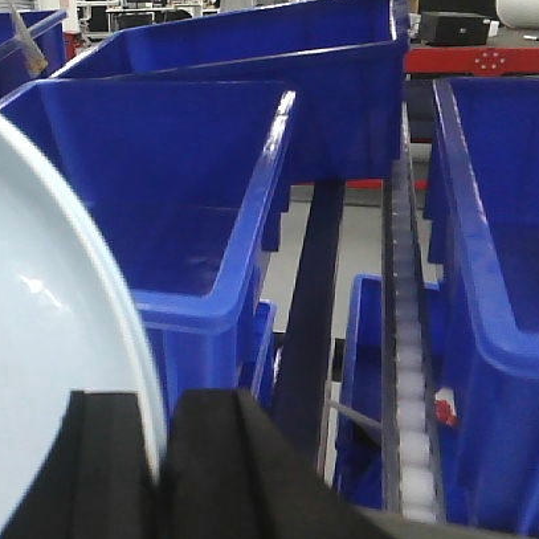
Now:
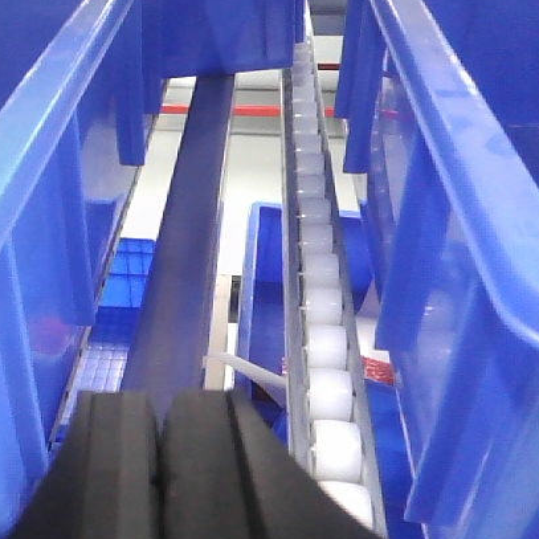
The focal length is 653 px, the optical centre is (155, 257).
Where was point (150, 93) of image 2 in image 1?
[283, 197]
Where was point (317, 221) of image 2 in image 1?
[407, 298]
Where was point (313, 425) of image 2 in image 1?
[398, 434]
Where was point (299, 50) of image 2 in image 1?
[397, 161]
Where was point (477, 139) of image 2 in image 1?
[484, 266]
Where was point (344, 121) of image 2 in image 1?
[429, 220]
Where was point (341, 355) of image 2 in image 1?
[420, 391]
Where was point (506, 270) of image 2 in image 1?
[483, 333]
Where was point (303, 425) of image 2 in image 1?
[392, 434]
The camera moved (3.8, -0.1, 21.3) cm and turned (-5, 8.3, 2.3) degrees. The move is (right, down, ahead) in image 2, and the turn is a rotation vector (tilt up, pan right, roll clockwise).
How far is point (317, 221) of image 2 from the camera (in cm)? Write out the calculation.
Same point in image 1: (407, 298)
Lens distortion: small
With the camera's turn undone = (407, 298) rotated by (5, -8.3, -2.3) degrees = (303, 232)
Disparity in x = 303 - 317 = -14 px
Pixels from centre = 303 - 155 = 148 px
Depth = (focal length · move right - pixels from centre · move ahead) / disparity = (653 · 3.8 - 148 · 21.3) / (-14) = (2481.4 - 3152.4) / (-14) = -671 / (-14) = 47.9 cm
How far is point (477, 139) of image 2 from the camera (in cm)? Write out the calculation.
Same point in image 1: (484, 266)
Lens distortion: small
With the camera's turn undone = (484, 266) rotated by (5, -8.3, -2.3) degrees = (373, 199)
Disparity in x = 373 - 477 = -104 px
Pixels from centre = 373 - 155 = 218 px
Depth = (focal length · move right - pixels from centre · move ahead) / disparity = (653 · 3.8 - 218 · 21.3) / (-104) = (2481.4 - 4643.4) / (-104) = -2162 / (-104) = 20.8 cm
